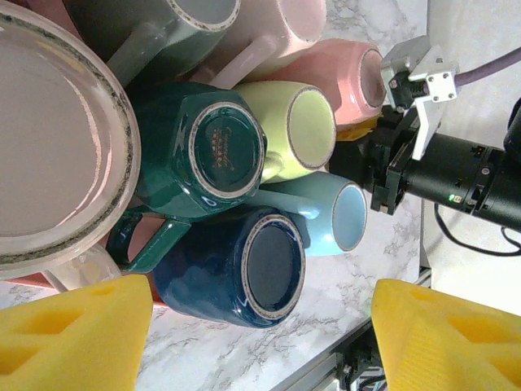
the glossy pink mug located at [338, 77] offset left or right of the jaws:
Right by 5.6 cm
jaw tips to the glossy pink mug located at [338, 77] forward along the tool axis:
19.0 cm
Aim at the glossy pink mug located at [338, 77] image vertical direction:
Up
